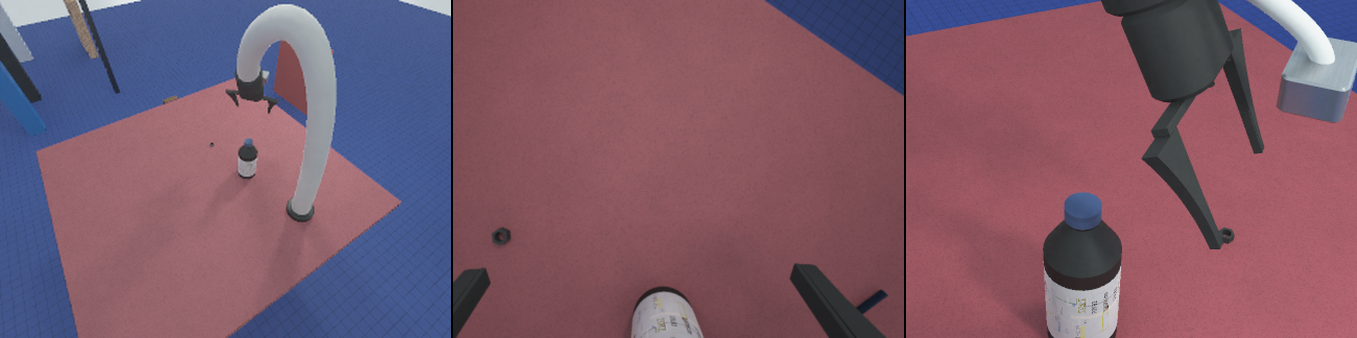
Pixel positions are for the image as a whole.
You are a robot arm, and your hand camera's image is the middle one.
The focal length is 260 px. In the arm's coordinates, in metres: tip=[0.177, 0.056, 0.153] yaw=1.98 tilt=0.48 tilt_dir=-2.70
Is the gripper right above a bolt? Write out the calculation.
Bolt: pixel (871, 301)
Where the gripper would land: (642, 211)
Offset right in the image ≈ 0.244 m
Offset up in the image ≈ -0.097 m
Image right, in the arm's axes = (cos(yaw), sin(yaw)) = (cos(1.98), sin(1.98)) = (-0.398, 0.917)
Image up, in the arm's axes = (-sin(yaw), cos(yaw)) = (-0.917, -0.398)
Move = offset right × image right + offset up × image up = 0.244 × (-0.398, 0.917) + (-0.097) × (-0.917, -0.398) = (-0.008, 0.262) m
New position = tip + move = (0.177, 0.056) + (-0.008, 0.262) = (0.169, 0.318) m
Length of the move = √((-0.008)² + 0.262²) = 0.262 m
Lined up (within 0.02 m)? 0.262 ≥ 0.02, so no
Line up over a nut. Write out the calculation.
Nut: pixel (496, 238)
Where the gripper would land: (642, 211)
Offset right in the image ≈ -0.161 m
Offset up in the image ≈ -0.028 m
Image right, in the arm's axes = (cos(yaw), sin(yaw)) = (cos(1.98), sin(1.98)) = (-0.398, 0.917)
Image up, in the arm's axes = (-sin(yaw), cos(yaw)) = (-0.917, -0.398)
Move = offset right × image right + offset up × image up = -0.161 × (-0.398, 0.917) + (-0.028) × (-0.917, -0.398) = (0.090, -0.136) m
New position = tip + move = (0.177, 0.056) + (0.090, -0.136) = (0.267, -0.080) m
Length of the move = √(0.090² + (-0.136)²) = 0.163 m
Lined up before the move (within 0.02 m)? 0.163 ≥ 0.02, so no
